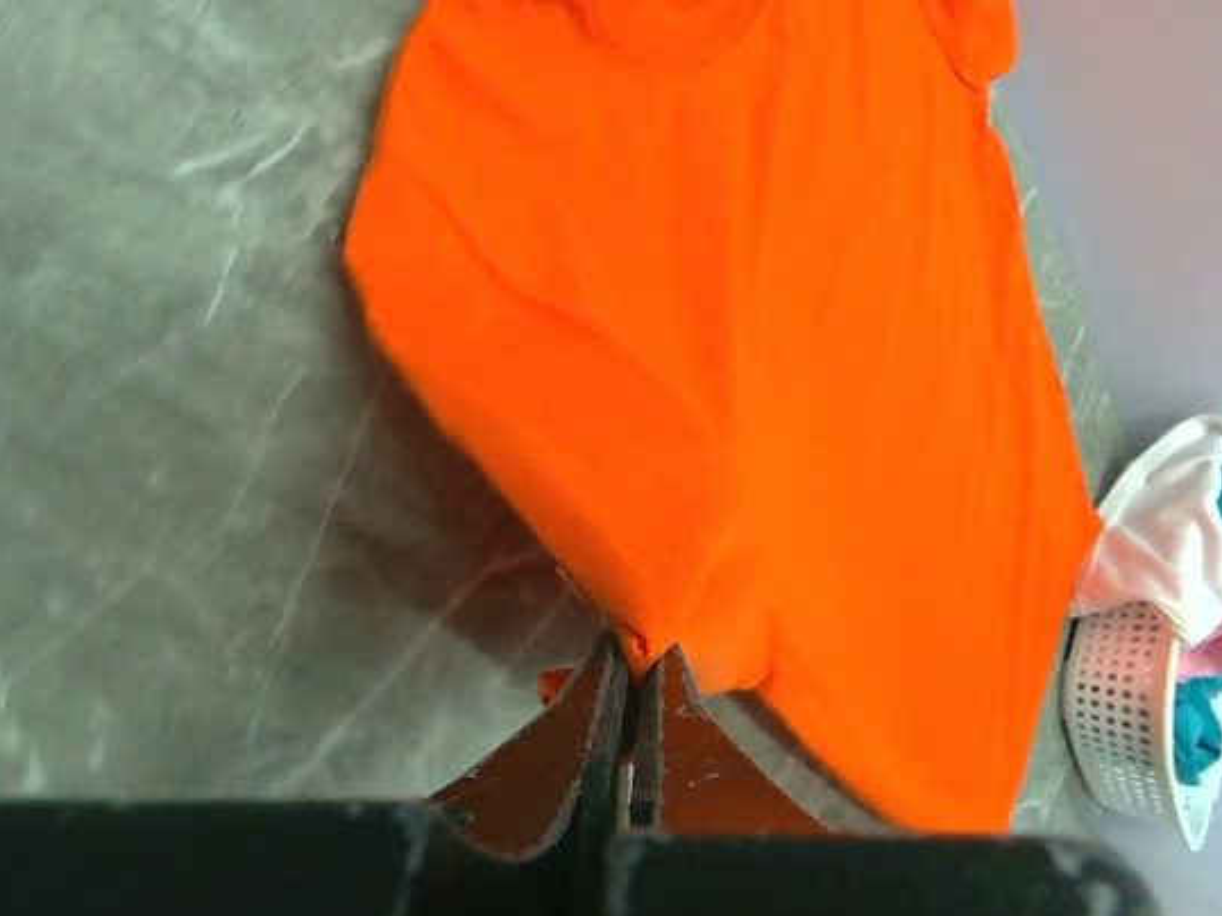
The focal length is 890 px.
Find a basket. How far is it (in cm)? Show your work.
Pixel: (1118, 692)
Opposite edges: (1080, 626), (1205, 831)
Size in pixels = sqrt((1205 - 1080)^2 + (831 - 626)^2) = 240 px
Real size ≈ 20.0 cm
Distance = focal length * real size / size in pixels = 890 * 20.0 / 240 = 74.2 cm
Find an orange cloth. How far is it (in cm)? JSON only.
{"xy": [685, 255], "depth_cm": 32.3}
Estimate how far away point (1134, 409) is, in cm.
81.9
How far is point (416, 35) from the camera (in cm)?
24.7
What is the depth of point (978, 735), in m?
0.56
